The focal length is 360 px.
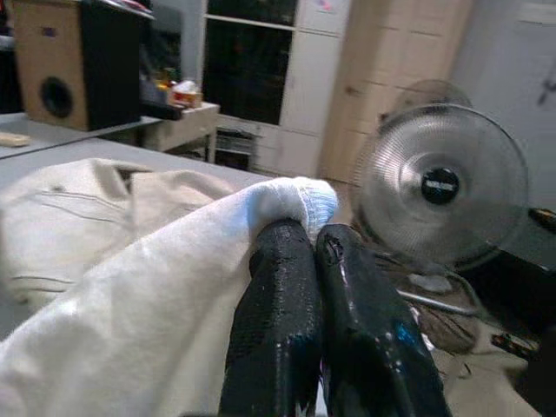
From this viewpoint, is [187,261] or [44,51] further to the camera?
[44,51]

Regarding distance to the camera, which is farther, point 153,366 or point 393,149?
point 393,149

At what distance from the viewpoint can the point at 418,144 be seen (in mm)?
1006

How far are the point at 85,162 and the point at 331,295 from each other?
52.1 cm

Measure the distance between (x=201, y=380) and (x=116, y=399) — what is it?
2.6cm

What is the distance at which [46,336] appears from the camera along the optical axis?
0.365 ft

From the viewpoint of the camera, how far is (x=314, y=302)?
6.3cm

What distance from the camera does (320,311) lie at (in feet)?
0.209

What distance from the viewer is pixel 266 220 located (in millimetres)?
90

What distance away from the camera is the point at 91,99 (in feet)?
3.082

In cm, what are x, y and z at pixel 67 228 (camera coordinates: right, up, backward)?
(-23.6, -1.7, -38.7)

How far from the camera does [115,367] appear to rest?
0.097 meters

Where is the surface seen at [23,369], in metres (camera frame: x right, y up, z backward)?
(-0.083, -0.051, -0.113)

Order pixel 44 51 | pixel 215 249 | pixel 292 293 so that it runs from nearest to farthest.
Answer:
pixel 292 293, pixel 215 249, pixel 44 51

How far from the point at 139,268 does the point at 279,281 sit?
54mm

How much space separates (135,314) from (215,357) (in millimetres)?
25

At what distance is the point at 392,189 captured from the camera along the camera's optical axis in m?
1.032

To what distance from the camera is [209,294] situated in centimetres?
9.7

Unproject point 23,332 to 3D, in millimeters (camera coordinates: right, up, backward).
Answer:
(-87, -41, -119)

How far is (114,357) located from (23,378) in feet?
0.139

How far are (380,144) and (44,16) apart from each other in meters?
0.946

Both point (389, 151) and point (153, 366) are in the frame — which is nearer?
point (153, 366)

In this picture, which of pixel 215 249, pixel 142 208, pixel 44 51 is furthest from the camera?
pixel 44 51
